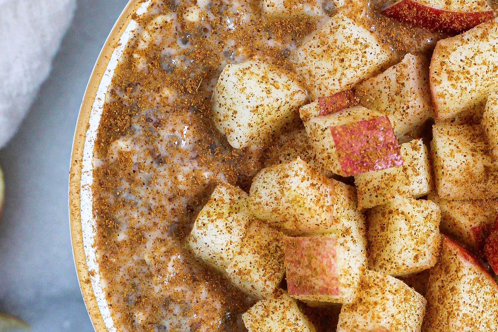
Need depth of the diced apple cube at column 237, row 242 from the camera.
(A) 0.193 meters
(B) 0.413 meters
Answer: A
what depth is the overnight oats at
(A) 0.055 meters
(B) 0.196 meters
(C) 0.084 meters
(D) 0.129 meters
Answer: B
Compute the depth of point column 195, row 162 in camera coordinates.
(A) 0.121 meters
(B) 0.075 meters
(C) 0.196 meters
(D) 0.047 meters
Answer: C
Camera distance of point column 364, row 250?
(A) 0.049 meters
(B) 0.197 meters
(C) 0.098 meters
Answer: B
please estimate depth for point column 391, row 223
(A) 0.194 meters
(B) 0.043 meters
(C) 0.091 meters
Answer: A
